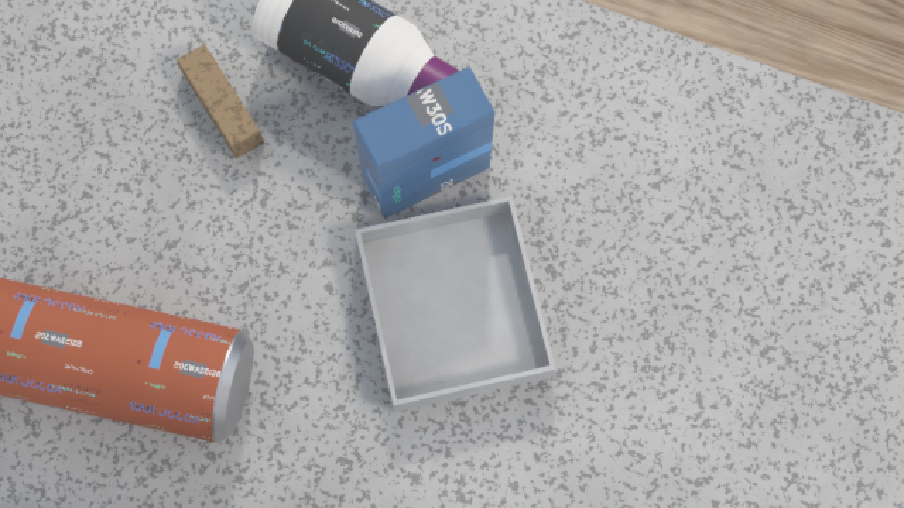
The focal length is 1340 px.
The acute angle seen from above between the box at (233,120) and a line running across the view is 58°.
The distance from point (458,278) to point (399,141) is 9.1 centimeters.
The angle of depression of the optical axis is 74°.
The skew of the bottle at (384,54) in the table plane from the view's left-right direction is 32°.
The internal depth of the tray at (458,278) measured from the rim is 1.8 centimeters.
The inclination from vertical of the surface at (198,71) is 90°.
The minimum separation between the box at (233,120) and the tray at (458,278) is 7.1 centimeters.
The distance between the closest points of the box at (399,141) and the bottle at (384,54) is 0.5 centimeters.
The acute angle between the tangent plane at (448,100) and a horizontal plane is 0°.
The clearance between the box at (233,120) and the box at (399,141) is 5.3 centimeters.
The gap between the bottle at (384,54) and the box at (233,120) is 2.3 centimeters.
